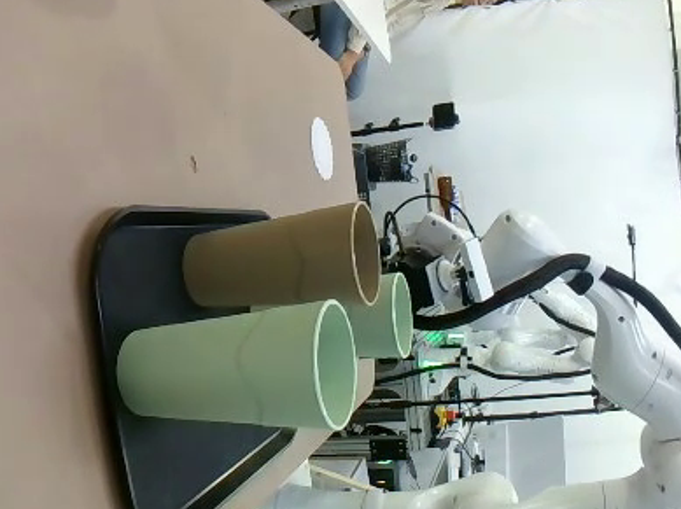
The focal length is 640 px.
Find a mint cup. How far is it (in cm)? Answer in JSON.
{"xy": [277, 366], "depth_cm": 38.4}
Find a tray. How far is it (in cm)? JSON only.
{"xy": [181, 469], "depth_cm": 52.3}
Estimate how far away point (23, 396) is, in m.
0.35
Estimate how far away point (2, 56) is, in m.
0.33
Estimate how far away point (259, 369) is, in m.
0.39
